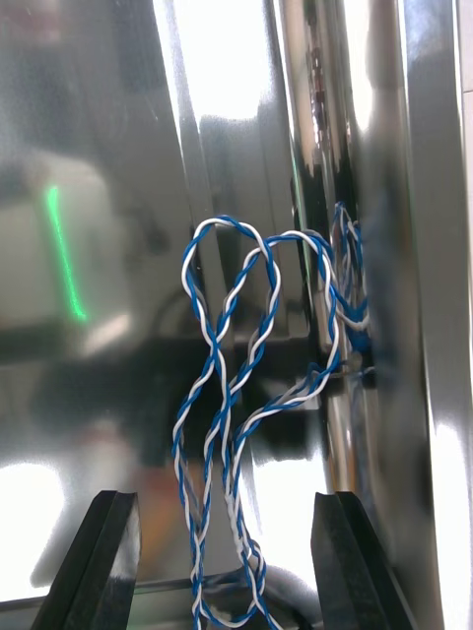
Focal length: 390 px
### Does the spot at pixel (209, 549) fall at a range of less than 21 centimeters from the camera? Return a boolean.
true

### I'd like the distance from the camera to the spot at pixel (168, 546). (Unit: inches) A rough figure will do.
~5 inches

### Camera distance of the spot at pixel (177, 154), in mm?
~106 millimeters

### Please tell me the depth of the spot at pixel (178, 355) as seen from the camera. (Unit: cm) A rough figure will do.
~12 centimeters

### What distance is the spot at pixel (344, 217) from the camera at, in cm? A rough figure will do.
~10 centimeters

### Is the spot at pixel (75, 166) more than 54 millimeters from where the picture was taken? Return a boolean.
true

